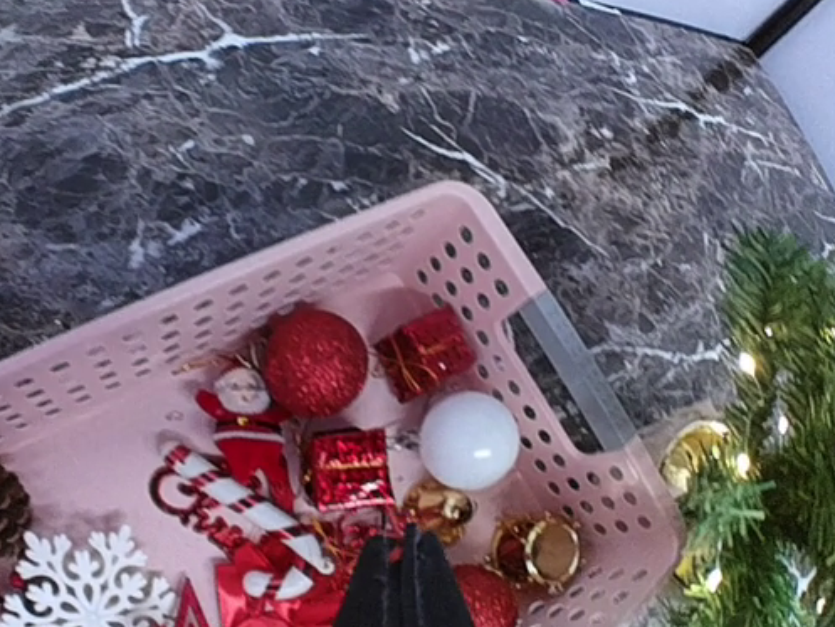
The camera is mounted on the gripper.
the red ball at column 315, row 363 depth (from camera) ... 241 mm
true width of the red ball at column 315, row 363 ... 45 mm
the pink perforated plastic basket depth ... 225 mm
